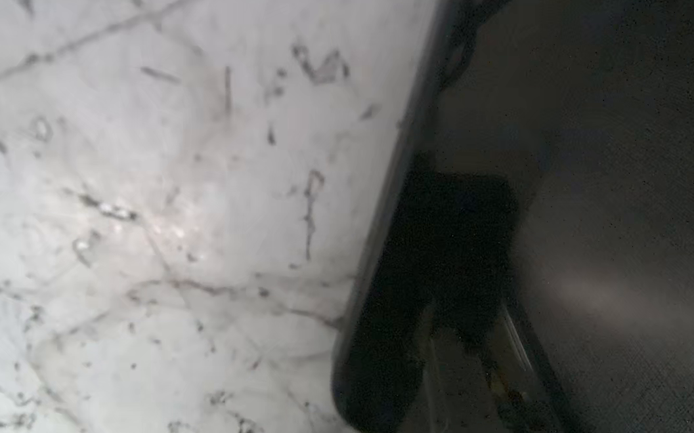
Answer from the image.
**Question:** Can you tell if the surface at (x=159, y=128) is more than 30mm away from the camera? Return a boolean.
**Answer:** true

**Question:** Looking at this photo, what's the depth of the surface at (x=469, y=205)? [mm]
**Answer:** 64

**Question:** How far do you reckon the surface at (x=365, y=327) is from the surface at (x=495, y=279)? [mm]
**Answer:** 21

